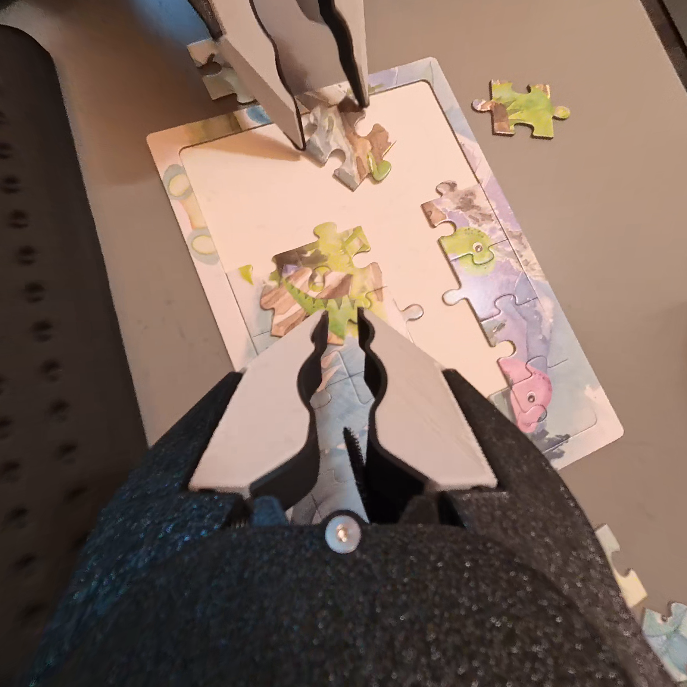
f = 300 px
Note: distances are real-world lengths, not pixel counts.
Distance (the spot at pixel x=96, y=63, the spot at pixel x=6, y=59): 5 cm
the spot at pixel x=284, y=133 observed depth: 19 cm
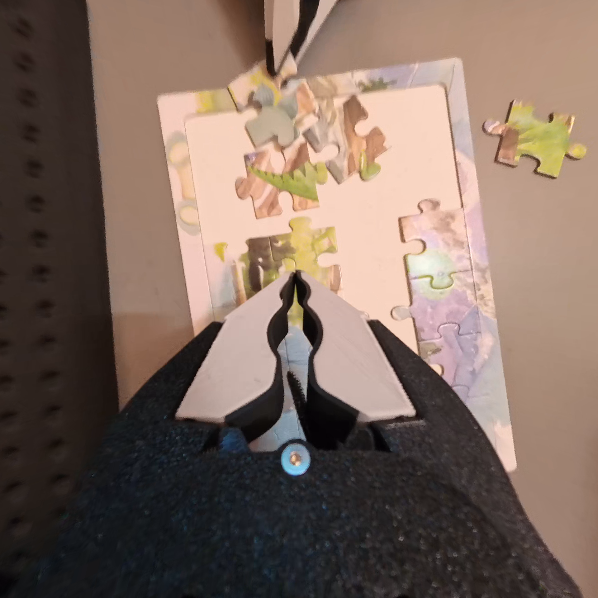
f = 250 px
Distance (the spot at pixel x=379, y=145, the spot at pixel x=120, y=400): 26 cm
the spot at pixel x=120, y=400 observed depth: 18 cm
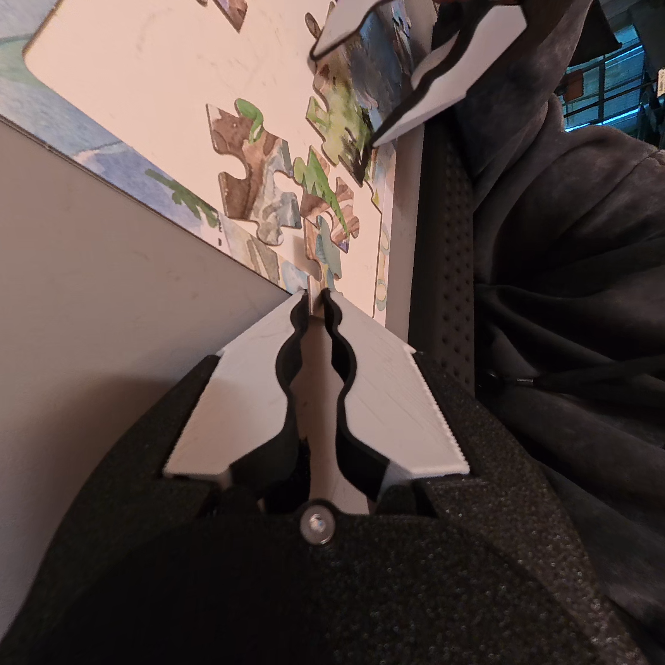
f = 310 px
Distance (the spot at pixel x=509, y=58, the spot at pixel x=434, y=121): 19 cm
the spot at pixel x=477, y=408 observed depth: 8 cm
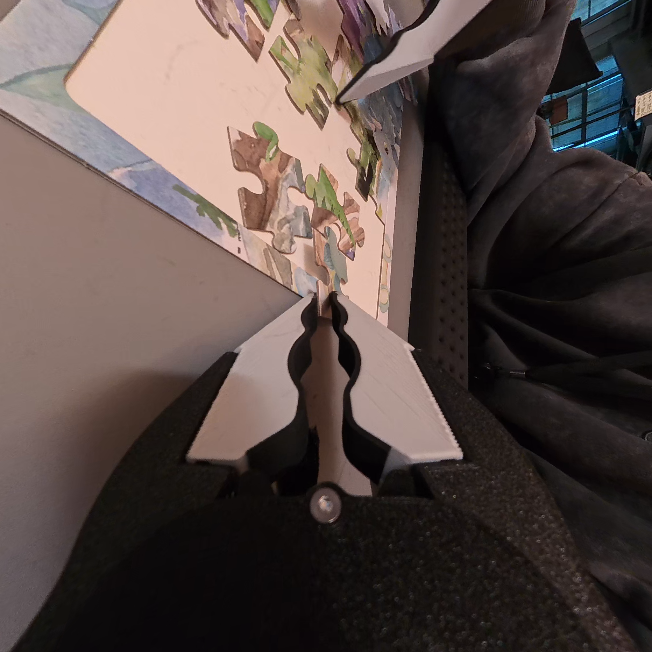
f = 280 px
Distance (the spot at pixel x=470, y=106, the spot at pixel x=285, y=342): 38 cm
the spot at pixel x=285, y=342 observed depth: 10 cm
